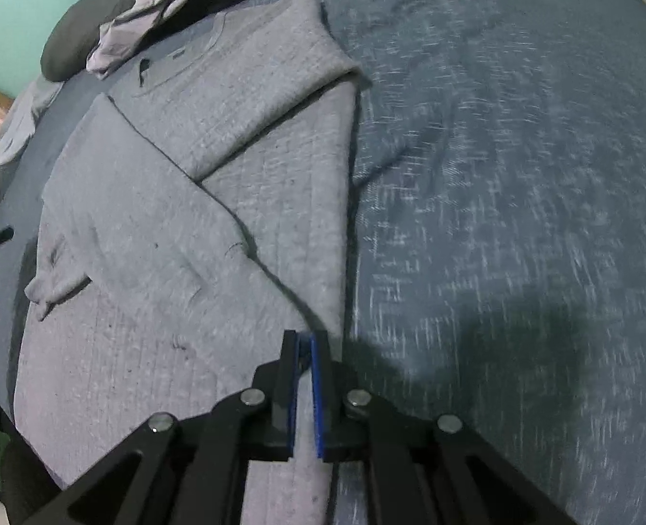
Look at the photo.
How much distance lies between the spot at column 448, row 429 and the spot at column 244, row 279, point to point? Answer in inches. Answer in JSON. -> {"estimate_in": 5.0}
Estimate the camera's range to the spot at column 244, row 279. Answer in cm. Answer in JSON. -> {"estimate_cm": 15.9}
